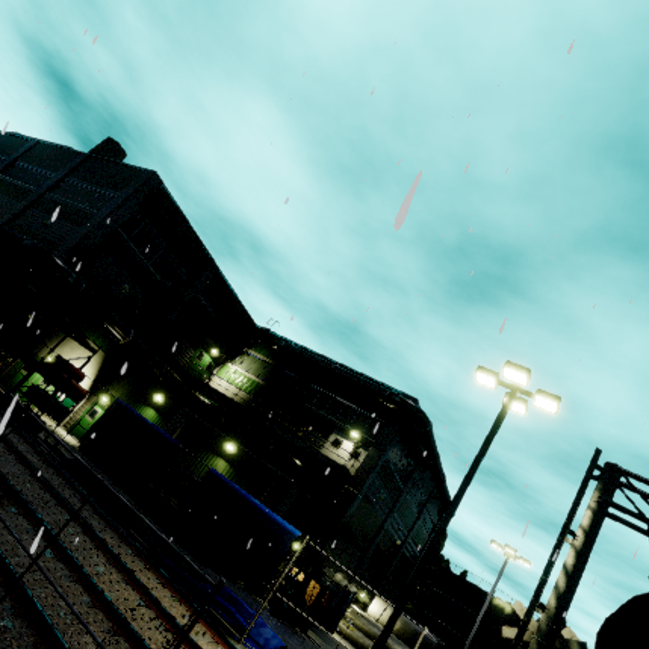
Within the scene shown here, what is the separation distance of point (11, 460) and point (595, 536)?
15286 millimetres

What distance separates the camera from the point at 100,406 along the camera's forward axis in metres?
30.8

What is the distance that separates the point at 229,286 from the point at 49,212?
1318cm

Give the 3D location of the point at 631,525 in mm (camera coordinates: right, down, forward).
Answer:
(7615, 4995, 11964)

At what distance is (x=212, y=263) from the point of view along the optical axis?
36203mm

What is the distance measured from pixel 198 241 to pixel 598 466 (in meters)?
29.2

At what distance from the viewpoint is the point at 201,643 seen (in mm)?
10671

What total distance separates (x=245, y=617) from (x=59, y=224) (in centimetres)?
2566

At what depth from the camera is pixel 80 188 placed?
3244cm

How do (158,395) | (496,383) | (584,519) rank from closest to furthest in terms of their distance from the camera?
1. (584,519)
2. (496,383)
3. (158,395)

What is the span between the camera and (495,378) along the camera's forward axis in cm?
1429

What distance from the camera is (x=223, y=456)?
2614 centimetres

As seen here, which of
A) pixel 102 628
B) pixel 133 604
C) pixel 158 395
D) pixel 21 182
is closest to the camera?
pixel 102 628

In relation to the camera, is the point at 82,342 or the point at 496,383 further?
the point at 82,342

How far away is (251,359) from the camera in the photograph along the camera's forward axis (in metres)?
40.4

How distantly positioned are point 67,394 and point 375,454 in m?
19.1

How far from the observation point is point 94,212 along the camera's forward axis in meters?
29.7

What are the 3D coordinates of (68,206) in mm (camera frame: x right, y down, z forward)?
(-16393, -7552, 31121)

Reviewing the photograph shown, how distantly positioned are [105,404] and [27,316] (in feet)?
23.4

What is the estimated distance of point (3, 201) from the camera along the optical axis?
3431 cm

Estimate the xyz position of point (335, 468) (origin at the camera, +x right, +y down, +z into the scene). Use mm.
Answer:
(627, 8588, 28871)
